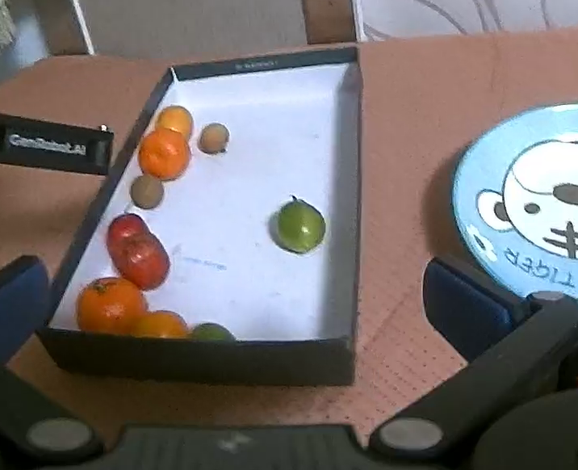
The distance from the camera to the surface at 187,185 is 0.448 m.
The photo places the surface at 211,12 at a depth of 0.647 m.
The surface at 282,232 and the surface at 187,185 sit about 0.111 m from each other.
